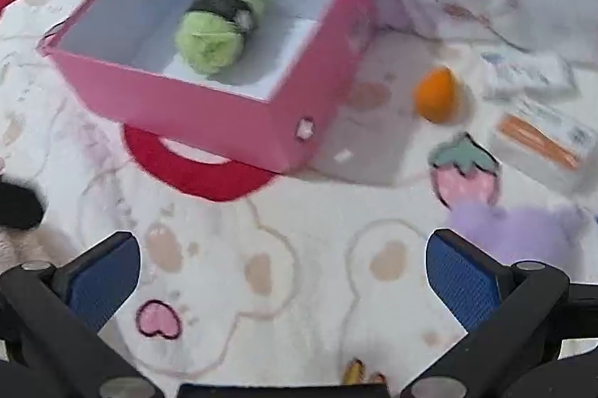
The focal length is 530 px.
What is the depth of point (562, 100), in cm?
45.4
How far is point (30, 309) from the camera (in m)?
0.072
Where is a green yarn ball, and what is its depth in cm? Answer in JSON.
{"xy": [207, 40], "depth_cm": 54.1}
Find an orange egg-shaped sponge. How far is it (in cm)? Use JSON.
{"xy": [439, 91], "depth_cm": 46.3}
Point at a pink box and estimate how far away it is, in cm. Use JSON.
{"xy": [266, 112], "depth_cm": 40.5}
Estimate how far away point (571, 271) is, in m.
0.353
